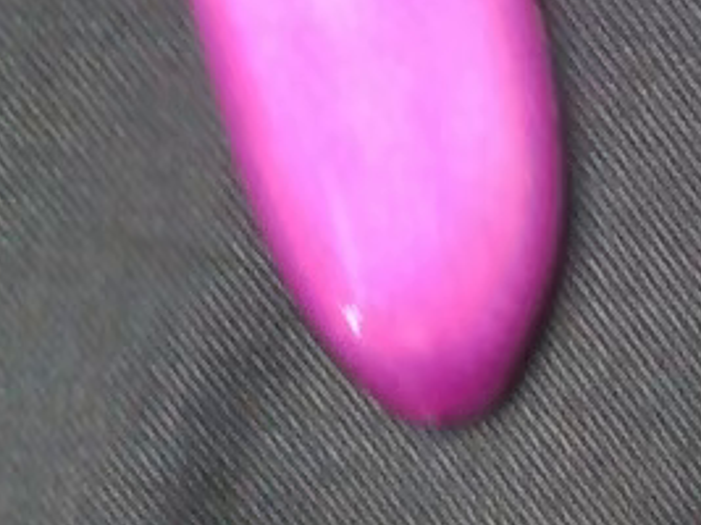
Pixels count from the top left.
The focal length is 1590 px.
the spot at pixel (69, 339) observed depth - 10.2 in
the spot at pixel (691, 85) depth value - 10.1 in
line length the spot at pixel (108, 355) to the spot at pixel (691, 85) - 4.1 in
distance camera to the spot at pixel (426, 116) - 8.9 in
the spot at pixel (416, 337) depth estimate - 9.3 in
